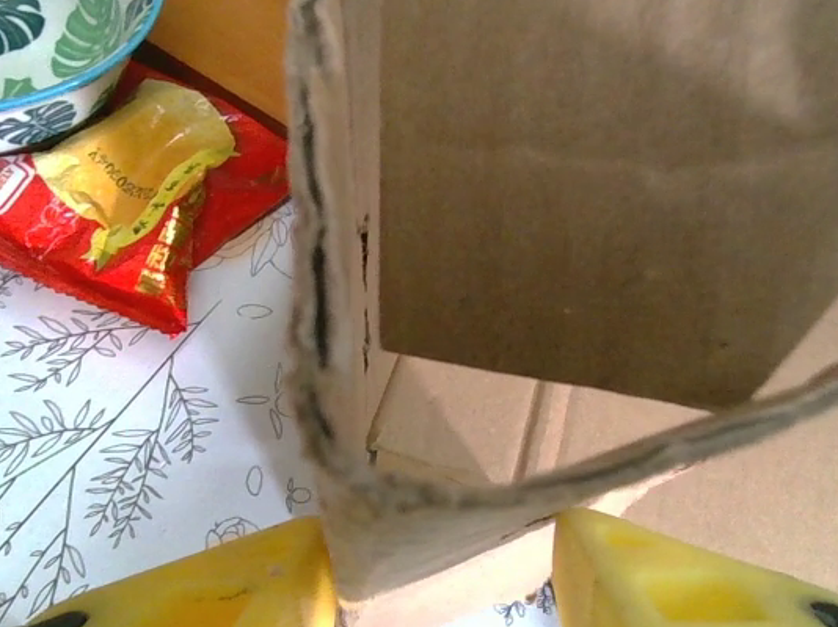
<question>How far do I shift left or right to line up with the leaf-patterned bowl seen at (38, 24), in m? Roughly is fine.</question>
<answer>Left by 0.14 m.</answer>
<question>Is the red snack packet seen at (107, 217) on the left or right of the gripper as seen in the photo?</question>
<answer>Left.</answer>
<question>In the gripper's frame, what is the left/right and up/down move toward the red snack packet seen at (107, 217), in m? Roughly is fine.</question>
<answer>Left by 0.10 m; up by 0.02 m.</answer>
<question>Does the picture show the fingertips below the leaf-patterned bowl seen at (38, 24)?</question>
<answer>Yes.</answer>
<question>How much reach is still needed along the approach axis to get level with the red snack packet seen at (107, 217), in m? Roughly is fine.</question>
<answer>0.10 m.</answer>
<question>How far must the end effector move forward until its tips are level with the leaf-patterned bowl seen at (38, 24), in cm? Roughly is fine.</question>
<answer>17 cm.</answer>
